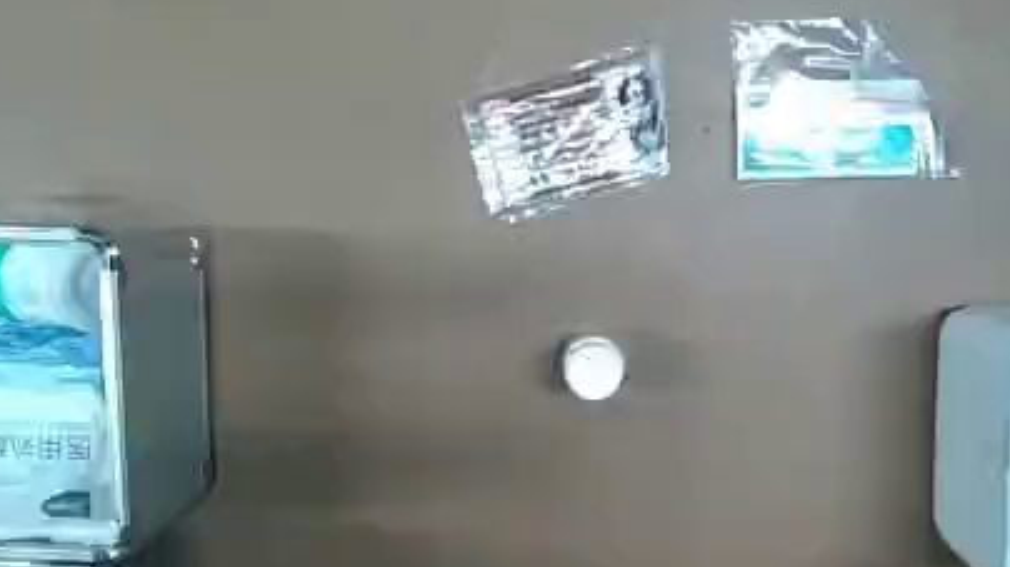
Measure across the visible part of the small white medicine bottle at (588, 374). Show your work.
True size ≈ 3.6 cm
Opposite edges: (588, 335), (588, 400)
Apparent size = 400 − 335 = 65 px
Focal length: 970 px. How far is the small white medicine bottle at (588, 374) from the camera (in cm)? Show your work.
Depth = focal length × true size ÷ apparent size = 970 × 3.6 ÷ 65 = 53.7 cm
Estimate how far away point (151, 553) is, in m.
0.591
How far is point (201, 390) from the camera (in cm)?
56.1
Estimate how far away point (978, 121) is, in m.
0.531
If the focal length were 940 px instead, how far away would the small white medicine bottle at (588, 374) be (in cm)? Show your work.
Depth = focal length × true size ÷ apparent size = 940 × 3.6 ÷ 65 = 52.1 cm
